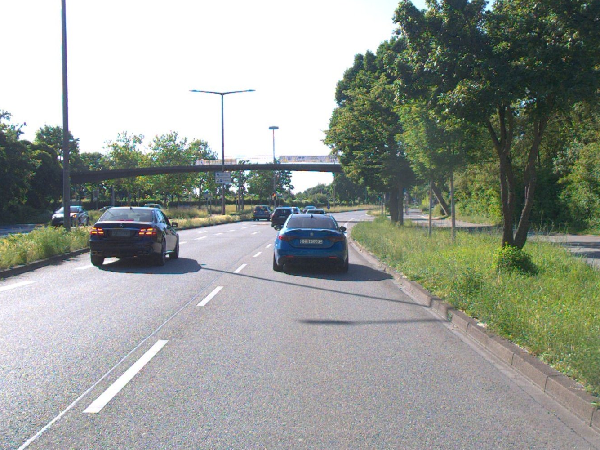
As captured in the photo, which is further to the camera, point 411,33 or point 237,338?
point 411,33

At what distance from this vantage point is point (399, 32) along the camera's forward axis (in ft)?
43.5

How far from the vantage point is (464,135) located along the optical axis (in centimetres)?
2502

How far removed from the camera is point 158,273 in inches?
672

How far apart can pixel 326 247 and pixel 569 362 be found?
1068 cm

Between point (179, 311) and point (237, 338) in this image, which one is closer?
point (237, 338)

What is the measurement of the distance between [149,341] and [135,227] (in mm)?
9341

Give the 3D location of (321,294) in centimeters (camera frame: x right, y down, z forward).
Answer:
(40, 123, 1356)

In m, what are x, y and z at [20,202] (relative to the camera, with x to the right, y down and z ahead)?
(-28.89, -2.20, 75.58)

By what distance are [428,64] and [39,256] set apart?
36.7 ft

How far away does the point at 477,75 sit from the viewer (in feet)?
42.0

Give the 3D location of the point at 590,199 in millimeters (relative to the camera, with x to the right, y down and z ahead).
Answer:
(13123, -1079, 32576)

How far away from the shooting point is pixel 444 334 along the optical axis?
923cm

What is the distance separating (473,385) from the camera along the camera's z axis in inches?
263

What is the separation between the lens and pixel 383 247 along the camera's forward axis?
2206 centimetres

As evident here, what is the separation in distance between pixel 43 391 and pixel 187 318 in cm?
412

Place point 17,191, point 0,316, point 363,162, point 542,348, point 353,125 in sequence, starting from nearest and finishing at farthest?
point 542,348 < point 0,316 < point 353,125 < point 363,162 < point 17,191

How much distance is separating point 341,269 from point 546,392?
11.2 metres

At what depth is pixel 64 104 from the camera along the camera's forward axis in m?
27.3

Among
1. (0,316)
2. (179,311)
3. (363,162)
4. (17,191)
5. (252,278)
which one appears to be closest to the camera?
(0,316)

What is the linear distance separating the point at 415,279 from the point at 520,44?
500 centimetres

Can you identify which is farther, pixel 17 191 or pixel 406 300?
pixel 17 191

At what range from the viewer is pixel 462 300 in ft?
35.0
